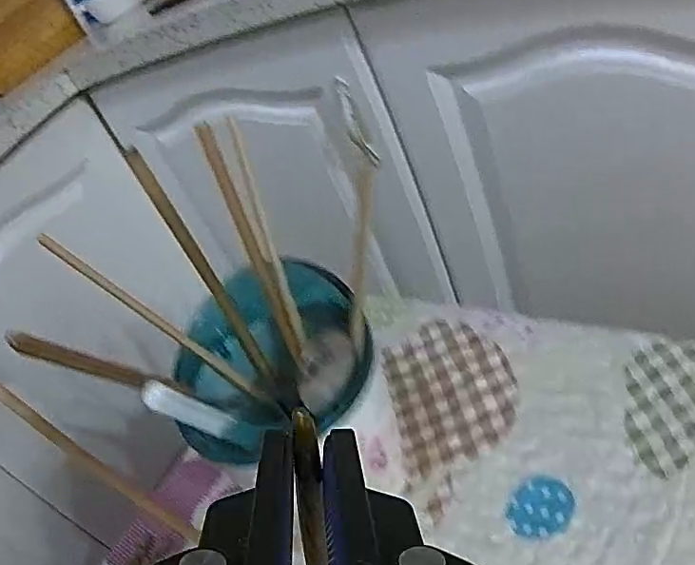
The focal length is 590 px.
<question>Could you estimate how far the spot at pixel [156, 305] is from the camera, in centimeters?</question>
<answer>Maybe 90.0 centimeters.</answer>
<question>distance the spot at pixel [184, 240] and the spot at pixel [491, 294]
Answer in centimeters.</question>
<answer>About 48.3 centimeters, straight-line.</answer>
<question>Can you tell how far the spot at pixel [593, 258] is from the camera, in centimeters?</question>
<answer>It's roughly 60.4 centimeters from the lens.</answer>
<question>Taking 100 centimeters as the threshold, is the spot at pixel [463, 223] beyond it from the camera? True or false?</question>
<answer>false</answer>
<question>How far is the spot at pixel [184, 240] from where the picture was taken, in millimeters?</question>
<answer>323 millimeters, roughly.</answer>
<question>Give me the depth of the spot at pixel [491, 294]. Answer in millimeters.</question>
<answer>Maybe 721 millimeters.</answer>
